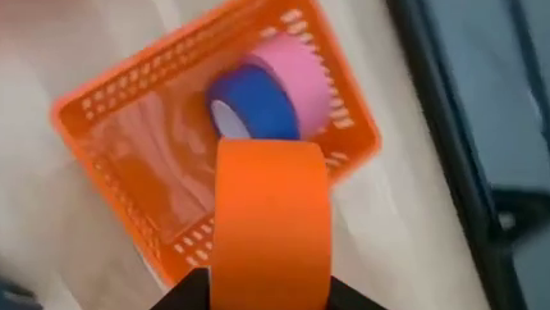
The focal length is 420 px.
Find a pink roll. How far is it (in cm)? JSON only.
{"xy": [283, 57], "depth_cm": 21.9}
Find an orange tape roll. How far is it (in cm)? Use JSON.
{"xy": [271, 212], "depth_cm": 8.5}
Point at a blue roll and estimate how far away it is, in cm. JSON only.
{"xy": [252, 110], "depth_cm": 21.5}
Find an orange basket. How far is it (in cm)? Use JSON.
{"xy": [132, 121], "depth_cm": 25.1}
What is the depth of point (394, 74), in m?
0.311
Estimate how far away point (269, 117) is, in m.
0.217
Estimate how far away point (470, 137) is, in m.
0.323
